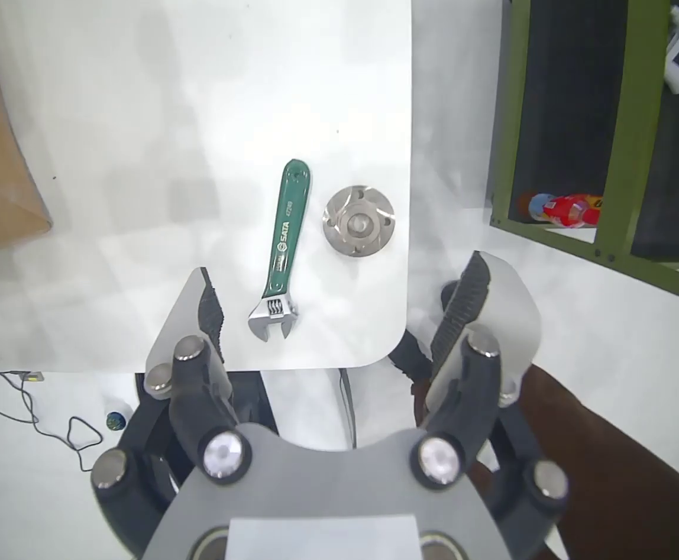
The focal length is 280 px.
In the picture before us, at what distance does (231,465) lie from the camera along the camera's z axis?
0.06 meters

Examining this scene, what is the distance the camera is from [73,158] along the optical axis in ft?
0.69

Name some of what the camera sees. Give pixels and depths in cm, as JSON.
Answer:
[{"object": "green-handled wrench", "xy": [284, 240], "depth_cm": 22.9}, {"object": "round metal flange", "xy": [359, 219], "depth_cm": 21.5}]

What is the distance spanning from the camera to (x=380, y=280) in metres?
0.24

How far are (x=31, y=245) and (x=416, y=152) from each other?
765 millimetres

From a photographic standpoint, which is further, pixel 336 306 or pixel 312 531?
pixel 336 306

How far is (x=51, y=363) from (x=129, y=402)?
0.99 meters

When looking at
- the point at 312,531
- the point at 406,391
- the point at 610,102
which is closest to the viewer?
the point at 312,531

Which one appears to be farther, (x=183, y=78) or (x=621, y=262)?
(x=621, y=262)

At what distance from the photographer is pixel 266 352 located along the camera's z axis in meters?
0.27

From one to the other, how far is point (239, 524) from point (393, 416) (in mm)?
1083

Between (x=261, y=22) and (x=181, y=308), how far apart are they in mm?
203

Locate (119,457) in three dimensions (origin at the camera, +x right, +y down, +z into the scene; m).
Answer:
(-0.055, 0.045, 0.070)

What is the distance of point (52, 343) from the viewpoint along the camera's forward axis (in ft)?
0.90

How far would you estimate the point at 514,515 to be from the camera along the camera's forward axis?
0.07 metres

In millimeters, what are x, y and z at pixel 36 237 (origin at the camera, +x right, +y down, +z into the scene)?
(-272, -37, 234)

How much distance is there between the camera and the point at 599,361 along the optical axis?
936 millimetres

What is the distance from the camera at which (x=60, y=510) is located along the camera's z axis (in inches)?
49.19
